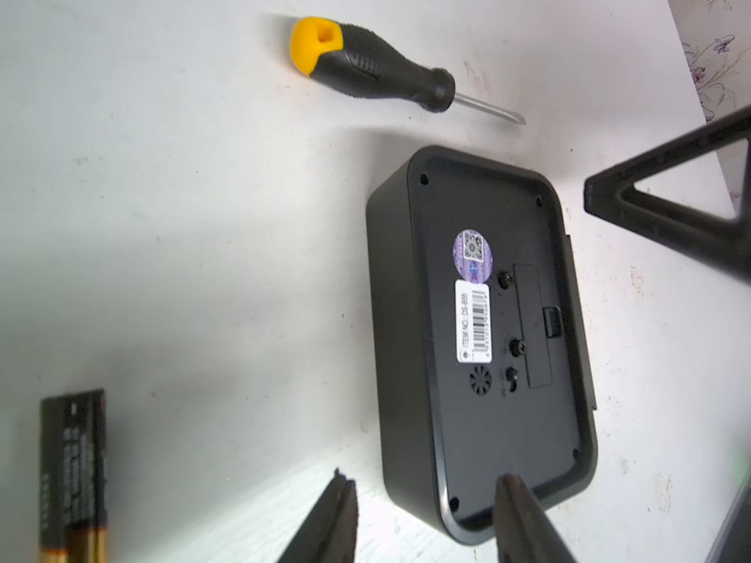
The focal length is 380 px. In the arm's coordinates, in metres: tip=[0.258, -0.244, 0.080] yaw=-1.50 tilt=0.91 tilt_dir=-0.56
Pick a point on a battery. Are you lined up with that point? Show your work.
Battery: at (74, 414)
Going straight down, the gripper lands at: (319, 447)
Gap right in the image ~ -0.075 m
Gap up in the image ~ 0.017 m
Image right, in the arm's axes = (cos(yaw), sin(yaw)) = (cos(-1.50), sin(-1.50)) = (0.071, -0.997)
Image up, in the arm's axes = (-sin(yaw), cos(yaw)) = (0.997, 0.071)
Move = gap right * image right + gap up * image up = -0.075 * (0.071, -0.997) + 0.017 * (0.997, 0.071) = (0.012, 0.076) m
Goal = tip + move = (0.258, -0.244) + (0.012, 0.076) = (0.270, -0.168) m
Distance to move = sqrt(0.012**2 + 0.076**2) = 0.077 m
Lined up (within 0.02 m)? 0.077 >= 0.02, so no
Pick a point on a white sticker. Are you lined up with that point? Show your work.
White sticker: at (472, 293)
Going straight down, the gripper lands at: (319, 447)
Gap right in the image ~ 0.049 m
Gap up in the image ~ 0.058 m
Image right, in the arm's axes = (cos(yaw), sin(yaw)) = (cos(-1.50), sin(-1.50)) = (0.071, -0.997)
Image up, in the arm's axes = (-sin(yaw), cos(yaw)) = (0.997, 0.071)
Move = gap right * image right + gap up * image up = 0.049 * (0.071, -0.997) + 0.058 * (0.997, 0.071) = (0.061, -0.045) m
Goal = tip + move = (0.258, -0.244) + (0.061, -0.045) = (0.319, -0.289) m
Distance to move = sqrt(0.061**2 + (-0.045)**2) = 0.076 m
Lined up (within 0.02 m)? 0.076 >= 0.02, so no
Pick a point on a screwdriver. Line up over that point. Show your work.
Screwdriver: at (339, 54)
Going straight down, the gripper lands at: (319, 447)
Gap right in the image ~ -0.009 m, after correcting for the viewing angle (in raw pixels, the point is right of the landing spot)
Gap up in the image ~ 0.149 m
Image right, in the arm's axes = (cos(yaw), sin(yaw)) = (cos(-1.50), sin(-1.50)) = (0.071, -0.997)
Image up, in the arm's axes = (-sin(yaw), cos(yaw)) = (0.997, 0.071)
Move = gap right * image right + gap up * image up = -0.009 * (0.071, -0.997) + 0.149 * (0.997, 0.071) = (0.148, 0.020) m
Goal = tip + move = (0.258, -0.244) + (0.148, 0.020) = (0.406, -0.224) m
Distance to move = sqrt(0.148**2 + 0.020**2) = 0.149 m
Lined up to begin with (within 0.02 m)? 0.149 >= 0.02, so no
